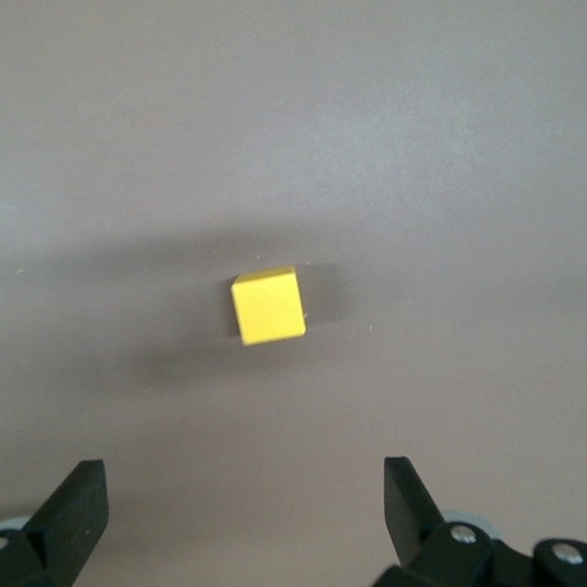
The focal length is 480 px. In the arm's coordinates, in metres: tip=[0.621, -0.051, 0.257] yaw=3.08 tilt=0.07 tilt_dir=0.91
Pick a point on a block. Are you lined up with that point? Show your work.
Block: pixel (267, 296)
Going straight down, the gripper lands at: (272, 321)
Error right in the picture: about -0.003 m
Error up in the picture: about 0.021 m
Picture right, in the arm's axes = (cos(yaw), sin(yaw)) = (cos(3.08), sin(3.08)) = (-0.998, 0.062)
Picture up, in the arm's axes = (-sin(yaw), cos(yaw)) = (-0.062, -0.998)
Move = error right * picture right + error up * picture up = -0.003 * (-0.998, 0.062) + 0.021 * (-0.062, -0.998) = (0.002, -0.021) m
Target = tip + move = (0.621, -0.051) + (0.002, -0.021) = (0.623, -0.072) m
Distance to move = sqrt(0.002^2 + (-0.021)^2) = 0.021 m
Lined up (within 0.02 m)? 0.021 >= 0.02, so no
